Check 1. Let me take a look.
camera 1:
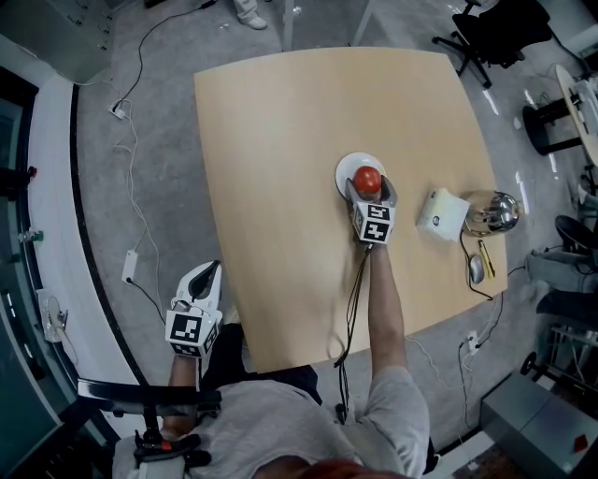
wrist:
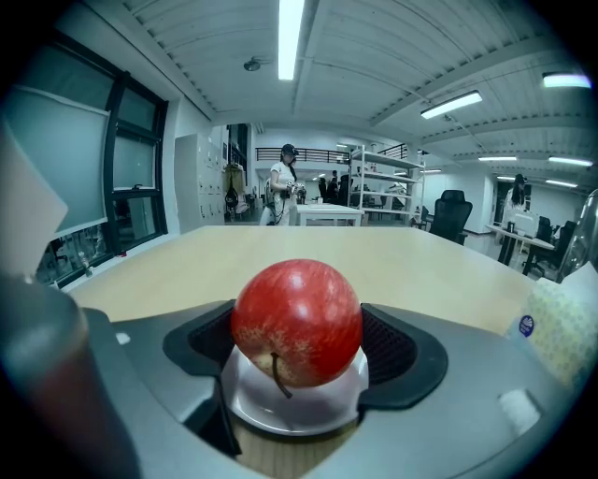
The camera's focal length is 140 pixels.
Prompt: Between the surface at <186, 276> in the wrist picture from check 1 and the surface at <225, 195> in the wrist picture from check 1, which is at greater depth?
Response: the surface at <225, 195> in the wrist picture from check 1

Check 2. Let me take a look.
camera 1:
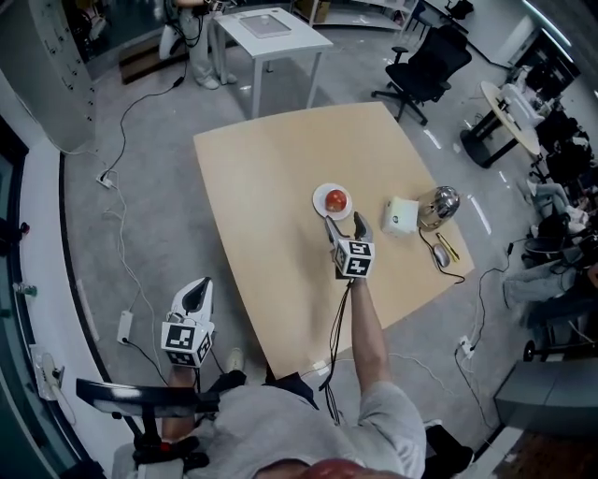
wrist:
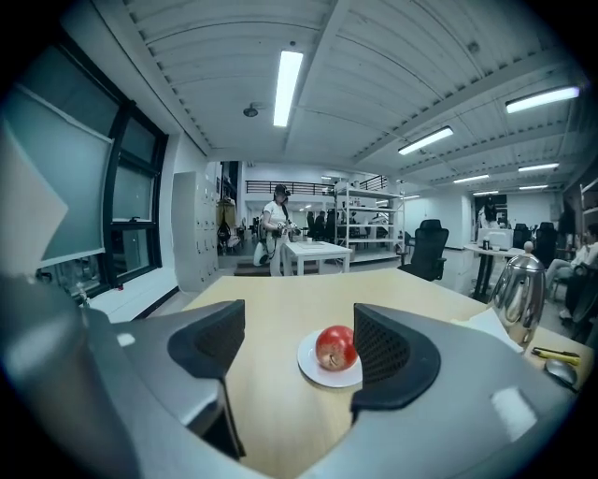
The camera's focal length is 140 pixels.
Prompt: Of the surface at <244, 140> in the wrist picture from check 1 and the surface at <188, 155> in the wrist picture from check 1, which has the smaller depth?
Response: the surface at <188, 155> in the wrist picture from check 1

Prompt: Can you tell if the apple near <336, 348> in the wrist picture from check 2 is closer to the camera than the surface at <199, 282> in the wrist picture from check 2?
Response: yes

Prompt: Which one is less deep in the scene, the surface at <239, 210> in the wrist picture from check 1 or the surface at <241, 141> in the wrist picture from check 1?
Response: the surface at <239, 210> in the wrist picture from check 1

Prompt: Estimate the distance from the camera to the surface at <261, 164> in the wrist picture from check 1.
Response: about 5.26 m

